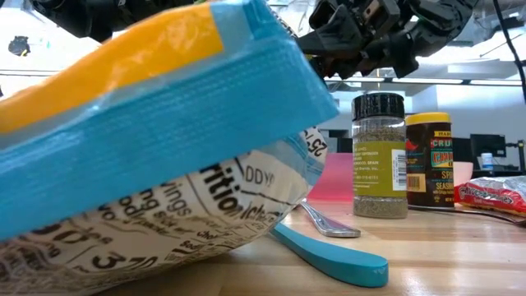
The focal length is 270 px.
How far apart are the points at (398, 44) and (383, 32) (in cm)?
10.4
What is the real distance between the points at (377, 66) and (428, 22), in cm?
8.6
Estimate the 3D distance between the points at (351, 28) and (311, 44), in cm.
4.8
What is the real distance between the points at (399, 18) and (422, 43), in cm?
14.7
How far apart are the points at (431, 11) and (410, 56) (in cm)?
5.9
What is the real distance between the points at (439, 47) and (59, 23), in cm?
53.2
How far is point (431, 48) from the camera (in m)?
0.390
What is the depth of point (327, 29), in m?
0.315
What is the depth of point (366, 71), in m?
0.386
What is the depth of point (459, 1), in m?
0.375
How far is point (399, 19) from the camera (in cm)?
27.7
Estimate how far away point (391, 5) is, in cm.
27.3
